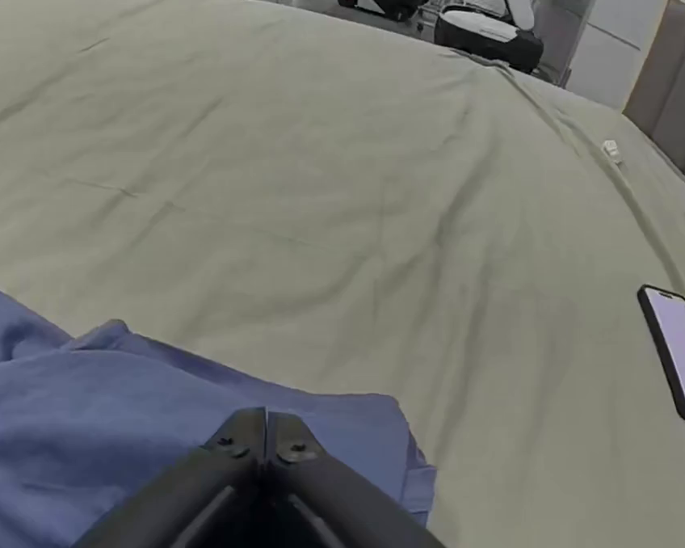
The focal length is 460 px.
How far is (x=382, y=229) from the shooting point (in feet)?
1.263

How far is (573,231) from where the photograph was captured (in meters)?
0.479

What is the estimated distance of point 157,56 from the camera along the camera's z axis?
21.22 inches

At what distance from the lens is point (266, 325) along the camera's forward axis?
11.08 inches

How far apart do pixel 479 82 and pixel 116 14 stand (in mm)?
685

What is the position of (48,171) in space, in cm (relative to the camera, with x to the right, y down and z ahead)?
(-24.0, -7.9, 31.8)

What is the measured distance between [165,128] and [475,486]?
15.73 inches

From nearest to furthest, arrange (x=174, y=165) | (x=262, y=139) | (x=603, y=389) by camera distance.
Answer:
1. (x=603, y=389)
2. (x=174, y=165)
3. (x=262, y=139)

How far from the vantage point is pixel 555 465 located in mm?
263

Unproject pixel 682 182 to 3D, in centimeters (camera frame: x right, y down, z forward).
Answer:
(68.0, -15.2, 75.0)

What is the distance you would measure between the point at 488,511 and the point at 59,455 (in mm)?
214

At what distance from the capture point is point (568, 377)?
1.053 feet

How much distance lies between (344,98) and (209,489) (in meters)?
0.565

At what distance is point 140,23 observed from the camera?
0.632 m

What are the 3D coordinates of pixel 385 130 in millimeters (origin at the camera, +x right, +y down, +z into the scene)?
(54, -168, 528)

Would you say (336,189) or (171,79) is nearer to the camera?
(336,189)

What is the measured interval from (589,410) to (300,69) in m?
0.558

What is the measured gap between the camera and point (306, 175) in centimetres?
41.1

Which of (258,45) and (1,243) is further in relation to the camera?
(258,45)

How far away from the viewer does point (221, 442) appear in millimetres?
88

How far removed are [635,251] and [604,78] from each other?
2887mm

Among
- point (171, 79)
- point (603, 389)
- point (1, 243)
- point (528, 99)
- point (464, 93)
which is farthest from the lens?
point (528, 99)

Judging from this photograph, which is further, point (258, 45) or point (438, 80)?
point (438, 80)
